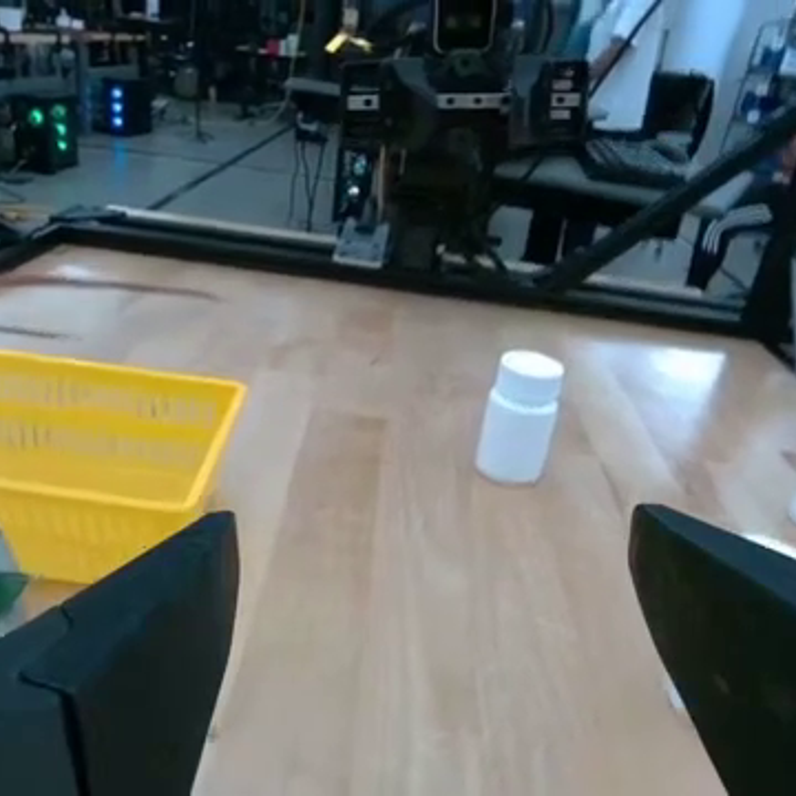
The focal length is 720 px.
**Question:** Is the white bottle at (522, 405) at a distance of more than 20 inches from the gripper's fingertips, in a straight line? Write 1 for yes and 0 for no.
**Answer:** 0

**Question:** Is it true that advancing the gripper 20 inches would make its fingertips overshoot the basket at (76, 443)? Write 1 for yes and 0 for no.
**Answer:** 1

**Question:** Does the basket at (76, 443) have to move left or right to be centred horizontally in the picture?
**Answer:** Right.

